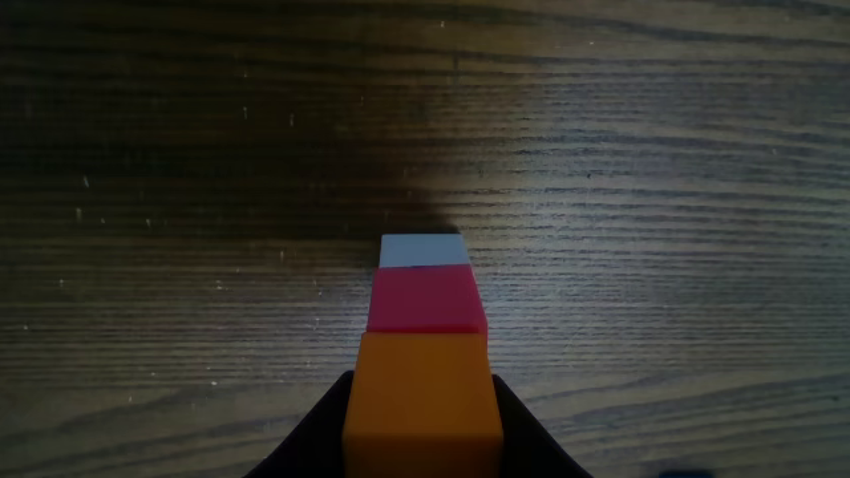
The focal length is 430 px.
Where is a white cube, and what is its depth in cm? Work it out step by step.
Position in the image: (425, 250)
Endpoints: (380, 250), (466, 250)
Apparent size = 466 - 380 = 86 px
Physical size ~ 2.5 cm
Depth = focal length * physical size / apparent size = 430 * 2.5 / 86 = 12.5 cm
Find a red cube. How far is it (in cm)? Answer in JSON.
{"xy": [425, 302], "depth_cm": 10.0}
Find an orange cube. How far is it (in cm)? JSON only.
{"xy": [423, 392], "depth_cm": 7.6}
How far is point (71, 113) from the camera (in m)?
0.12
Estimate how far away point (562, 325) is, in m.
0.15
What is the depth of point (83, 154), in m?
0.12
